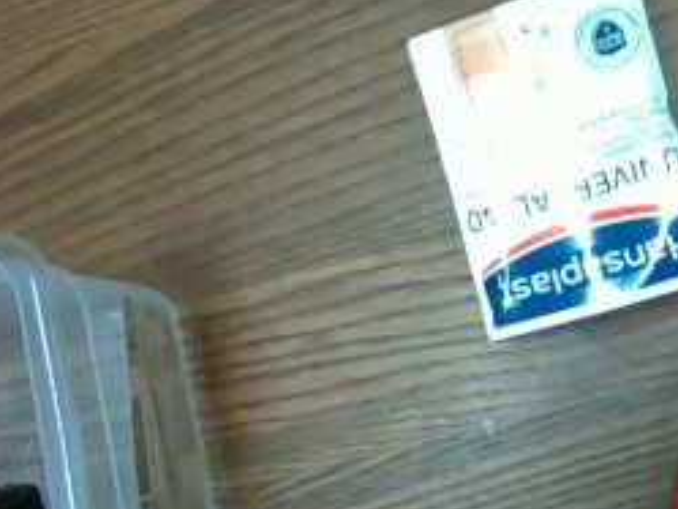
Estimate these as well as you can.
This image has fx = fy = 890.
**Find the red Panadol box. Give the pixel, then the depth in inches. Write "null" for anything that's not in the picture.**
null

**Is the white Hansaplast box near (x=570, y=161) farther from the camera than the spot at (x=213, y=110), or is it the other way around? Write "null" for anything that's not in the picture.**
It's the spot at (x=213, y=110).

